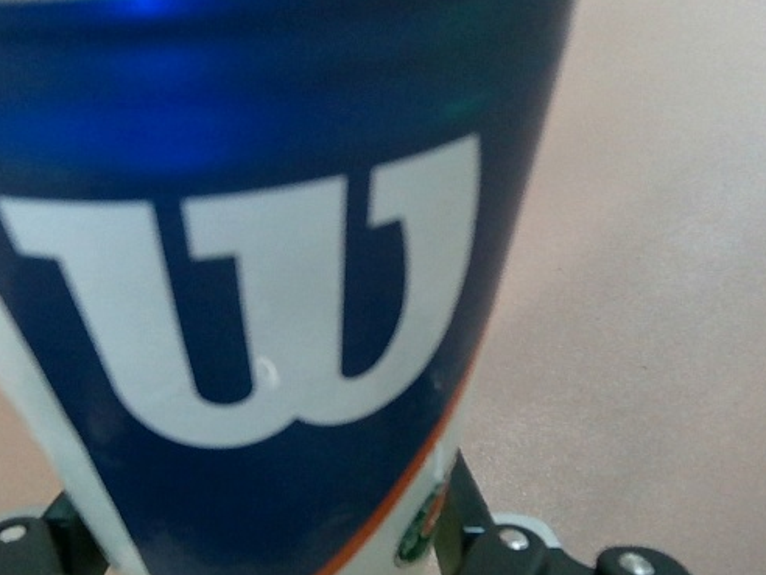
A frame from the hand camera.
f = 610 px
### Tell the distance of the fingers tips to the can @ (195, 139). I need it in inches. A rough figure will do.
5

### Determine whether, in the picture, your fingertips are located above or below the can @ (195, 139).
below

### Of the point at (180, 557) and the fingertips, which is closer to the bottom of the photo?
the point at (180, 557)

